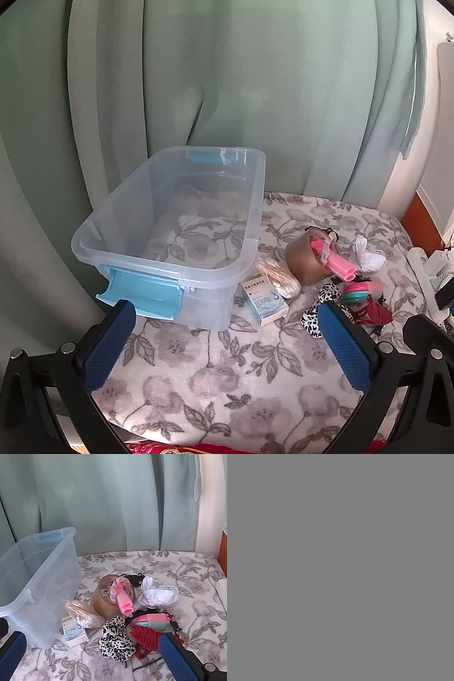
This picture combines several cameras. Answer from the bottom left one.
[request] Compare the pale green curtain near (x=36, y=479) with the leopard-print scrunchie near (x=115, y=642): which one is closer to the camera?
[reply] the leopard-print scrunchie
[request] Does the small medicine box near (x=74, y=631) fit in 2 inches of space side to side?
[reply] yes
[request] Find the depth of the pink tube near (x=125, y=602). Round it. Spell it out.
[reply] eleven inches
